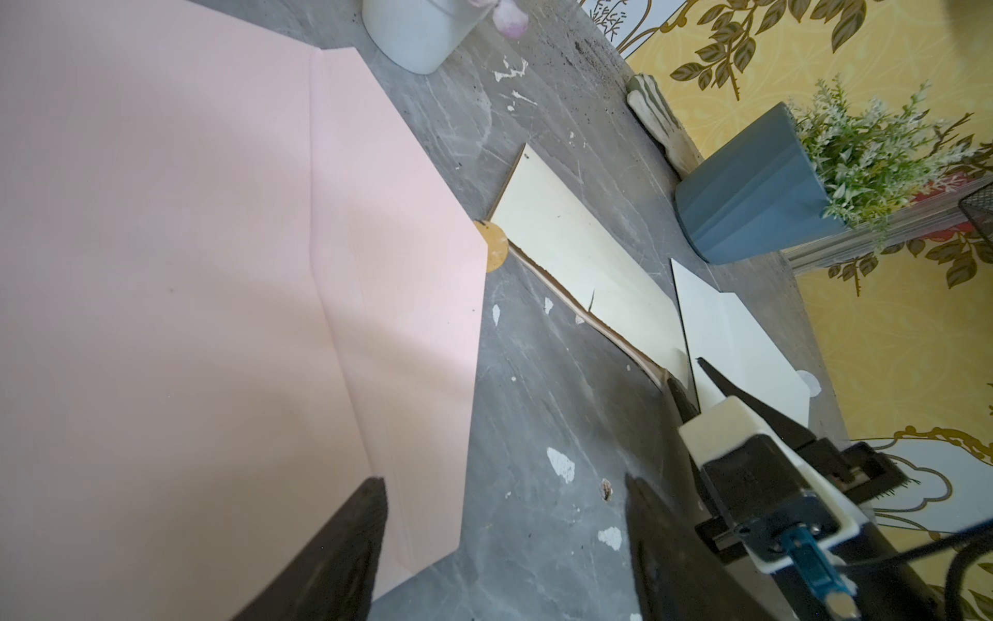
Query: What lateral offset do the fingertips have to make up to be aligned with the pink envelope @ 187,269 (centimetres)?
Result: 10.1 cm to the left, roughly.
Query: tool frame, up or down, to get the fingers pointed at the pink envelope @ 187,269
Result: It's up in the gripper's frame.
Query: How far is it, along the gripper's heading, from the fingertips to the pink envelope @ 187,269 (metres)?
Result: 0.042 m more.
